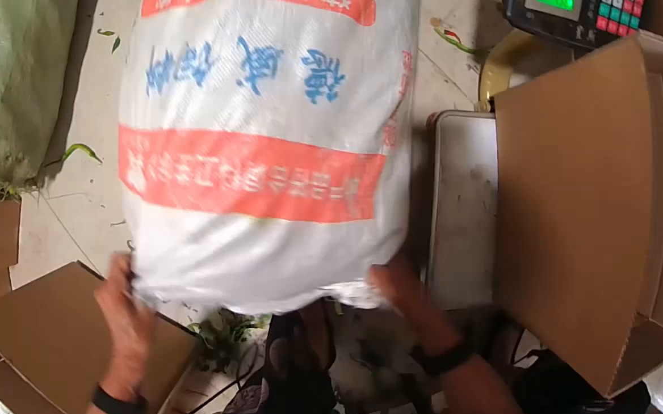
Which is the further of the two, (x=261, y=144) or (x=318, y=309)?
(x=318, y=309)

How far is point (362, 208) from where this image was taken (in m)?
0.403

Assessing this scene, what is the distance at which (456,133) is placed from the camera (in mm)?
528

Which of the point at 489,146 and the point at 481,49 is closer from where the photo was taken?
the point at 489,146

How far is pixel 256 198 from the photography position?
325 millimetres

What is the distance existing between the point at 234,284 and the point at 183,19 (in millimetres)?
293

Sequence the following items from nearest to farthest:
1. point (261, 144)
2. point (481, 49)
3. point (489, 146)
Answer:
point (261, 144) → point (489, 146) → point (481, 49)

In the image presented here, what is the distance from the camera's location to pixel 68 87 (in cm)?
57.1

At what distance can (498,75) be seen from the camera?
541 mm

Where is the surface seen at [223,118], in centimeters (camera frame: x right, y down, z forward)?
(-9.8, -8.0, 30.0)

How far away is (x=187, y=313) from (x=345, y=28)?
23.97 inches

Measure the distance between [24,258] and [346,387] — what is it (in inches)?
34.26

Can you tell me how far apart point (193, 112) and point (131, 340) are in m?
0.256

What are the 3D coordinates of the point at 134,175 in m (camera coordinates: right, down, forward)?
(-0.232, -0.032, 0.367)

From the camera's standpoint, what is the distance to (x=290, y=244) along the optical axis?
14.33 inches

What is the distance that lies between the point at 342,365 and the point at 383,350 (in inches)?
3.57

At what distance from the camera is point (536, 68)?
566 mm

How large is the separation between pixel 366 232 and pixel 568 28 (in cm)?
34.4

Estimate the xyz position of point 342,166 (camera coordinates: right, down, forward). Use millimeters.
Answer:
(11, -42, 365)

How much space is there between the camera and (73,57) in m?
0.561

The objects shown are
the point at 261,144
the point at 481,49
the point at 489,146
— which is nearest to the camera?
the point at 261,144

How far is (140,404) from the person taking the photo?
0.328m
